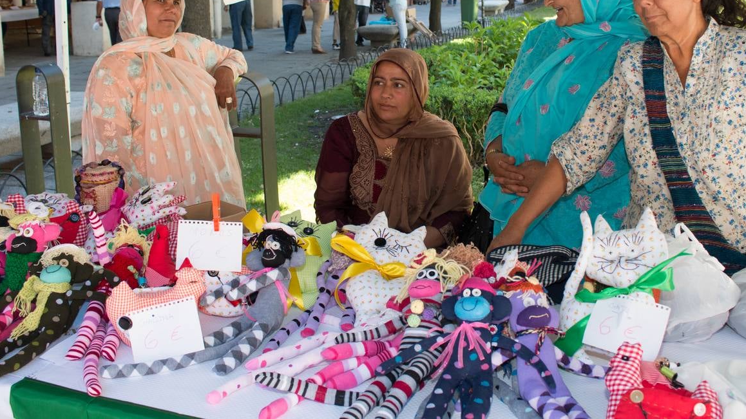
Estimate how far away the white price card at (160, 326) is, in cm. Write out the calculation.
Endpoints: (128, 339), (200, 321)
Physical size ≈ 17.0 cm
Size in pixels = sqrt((200 - 128)^2 + (339 - 321)^2) = 74 px
Focal length ≈ 710 px
Depth = focal length * physical size / size in pixels = 710 * 17.0 / 74 = 163.1 cm
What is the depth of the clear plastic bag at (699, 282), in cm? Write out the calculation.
Endpoints: (682, 223), (671, 342)
Physical size ≈ 27.9 cm
Size in pixels = sqrt((682 - 671)^2 + (342 - 223)^2) = 120 px
Depth = focal length * physical size / size in pixels = 710 * 27.9 / 120 = 165.1 cm
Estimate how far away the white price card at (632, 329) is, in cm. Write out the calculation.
Endpoints: (589, 316), (665, 331)
Physical size ≈ 16.7 cm
Size in pixels = sqrt((665 - 589)^2 + (331 - 316)^2) = 77 px
Depth = focal length * physical size / size in pixels = 710 * 16.7 / 77 = 154.0 cm
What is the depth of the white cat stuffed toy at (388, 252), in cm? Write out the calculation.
Endpoints: (383, 211), (383, 319)
Physical size ≈ 28.3 cm
Size in pixels = 319 - 211 = 108 px
Depth = focal length * physical size / size in pixels = 710 * 28.3 / 108 = 186.0 cm
